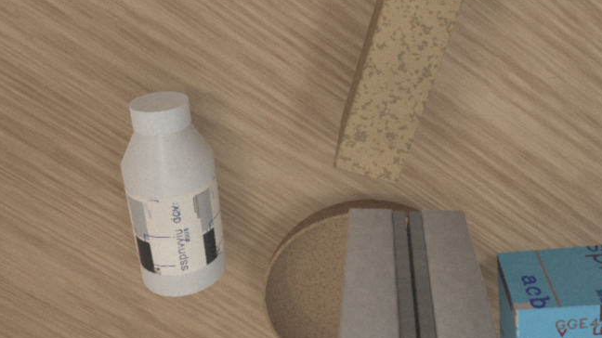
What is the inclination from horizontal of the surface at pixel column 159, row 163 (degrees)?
Approximately 30°
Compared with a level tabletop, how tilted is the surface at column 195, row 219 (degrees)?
Approximately 46°
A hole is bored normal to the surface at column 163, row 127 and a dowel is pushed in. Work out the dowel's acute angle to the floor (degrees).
Approximately 65°
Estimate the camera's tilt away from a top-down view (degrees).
Approximately 30°
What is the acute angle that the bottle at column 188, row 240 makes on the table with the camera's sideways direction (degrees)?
Approximately 87°
